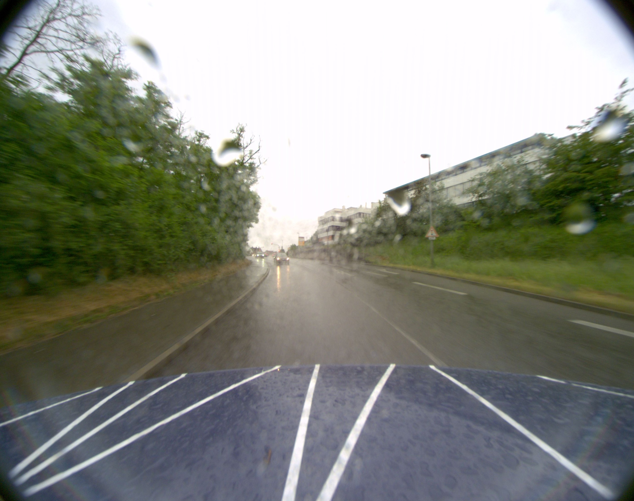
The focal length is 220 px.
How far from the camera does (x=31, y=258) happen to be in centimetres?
407

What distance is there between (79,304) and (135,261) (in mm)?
2057

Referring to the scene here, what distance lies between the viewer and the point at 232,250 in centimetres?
1663

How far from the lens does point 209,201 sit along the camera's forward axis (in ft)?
50.1

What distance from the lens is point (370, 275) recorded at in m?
14.6

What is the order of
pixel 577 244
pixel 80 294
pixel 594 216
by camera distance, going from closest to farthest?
pixel 80 294 → pixel 577 244 → pixel 594 216

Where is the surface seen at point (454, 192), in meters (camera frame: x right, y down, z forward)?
(22.11, -9.76, 36.25)

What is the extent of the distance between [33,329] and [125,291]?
2.60 m

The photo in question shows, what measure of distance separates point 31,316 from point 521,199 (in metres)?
24.1

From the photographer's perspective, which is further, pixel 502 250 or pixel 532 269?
pixel 502 250

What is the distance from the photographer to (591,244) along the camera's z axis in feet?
36.3

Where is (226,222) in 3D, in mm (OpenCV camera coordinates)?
(-7138, -2354, 17283)

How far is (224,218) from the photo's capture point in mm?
17172

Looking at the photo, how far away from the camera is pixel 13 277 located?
3.93 m

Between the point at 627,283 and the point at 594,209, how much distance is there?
526 inches

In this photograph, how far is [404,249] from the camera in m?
22.9

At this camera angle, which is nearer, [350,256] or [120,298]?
[120,298]

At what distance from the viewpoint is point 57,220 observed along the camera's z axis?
15.1 ft

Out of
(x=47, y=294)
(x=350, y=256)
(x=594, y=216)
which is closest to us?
(x=47, y=294)

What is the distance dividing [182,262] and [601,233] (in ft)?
66.5

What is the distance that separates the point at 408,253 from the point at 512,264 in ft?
35.6

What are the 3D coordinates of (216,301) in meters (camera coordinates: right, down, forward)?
(-3.27, 1.58, 7.18)

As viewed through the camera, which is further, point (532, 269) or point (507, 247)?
point (507, 247)
